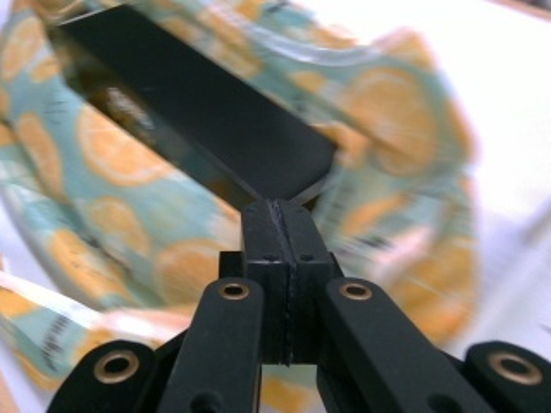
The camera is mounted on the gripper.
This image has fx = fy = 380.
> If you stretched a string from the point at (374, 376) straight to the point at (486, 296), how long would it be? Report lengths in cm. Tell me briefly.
As the crow flies, the point at (374, 376) to the point at (486, 296) is 15.9 cm.
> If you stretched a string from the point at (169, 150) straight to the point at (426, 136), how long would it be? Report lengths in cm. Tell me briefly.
As the crow flies, the point at (169, 150) to the point at (426, 136) is 10.9 cm.
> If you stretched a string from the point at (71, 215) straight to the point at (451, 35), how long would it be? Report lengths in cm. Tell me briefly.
As the crow flies, the point at (71, 215) to the point at (451, 35) is 34.4 cm.
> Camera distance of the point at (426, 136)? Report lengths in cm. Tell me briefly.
From the lens, the point at (426, 136) is about 15.6 cm away.
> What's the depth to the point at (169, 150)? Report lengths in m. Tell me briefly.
The point at (169, 150) has a depth from the camera of 0.168 m.
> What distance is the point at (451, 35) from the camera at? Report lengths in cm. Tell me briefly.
Relative to the camera, the point at (451, 35) sits at a depth of 34.4 cm.
